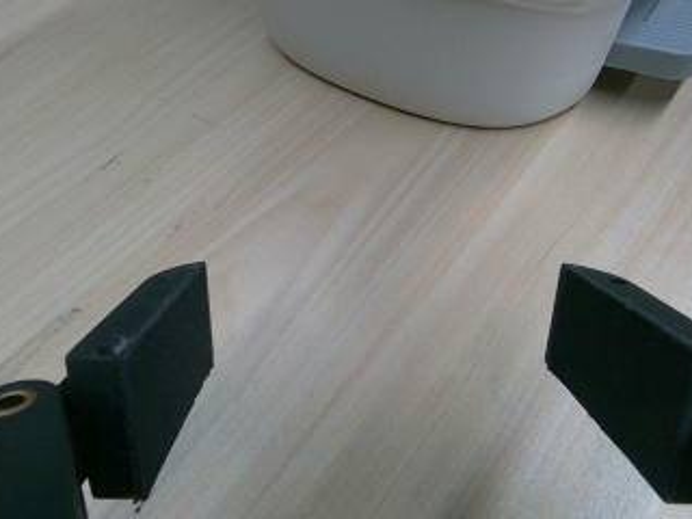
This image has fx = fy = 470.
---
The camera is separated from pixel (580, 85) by 7.4 inches.
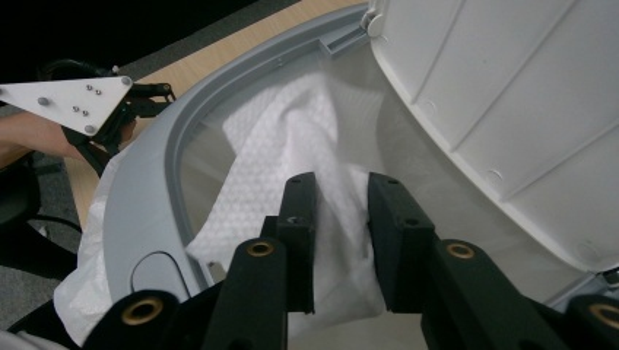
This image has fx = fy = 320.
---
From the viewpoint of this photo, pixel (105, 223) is 5.3 inches away.
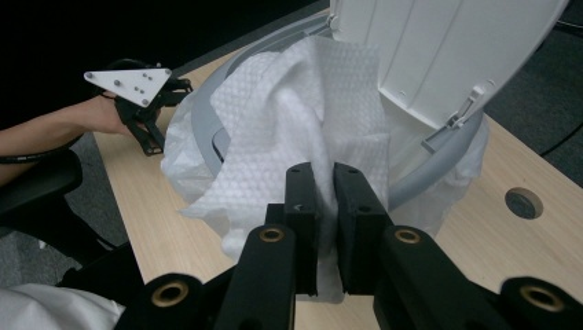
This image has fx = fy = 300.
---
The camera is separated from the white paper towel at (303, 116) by 4.7 inches.
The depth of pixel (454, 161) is 7.7 inches.
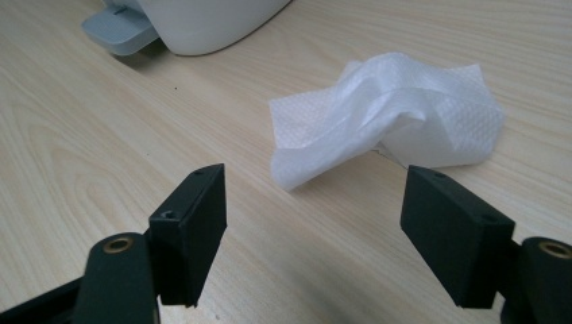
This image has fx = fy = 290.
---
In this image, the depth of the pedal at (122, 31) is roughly 8.9 inches.
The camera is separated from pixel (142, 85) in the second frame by 13.1 inches.
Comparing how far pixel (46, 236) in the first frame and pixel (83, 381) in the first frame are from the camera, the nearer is pixel (83, 381) in the first frame.
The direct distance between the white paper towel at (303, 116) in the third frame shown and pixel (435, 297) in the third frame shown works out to 3.2 inches.
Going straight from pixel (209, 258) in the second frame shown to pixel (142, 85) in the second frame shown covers 11.2 inches.
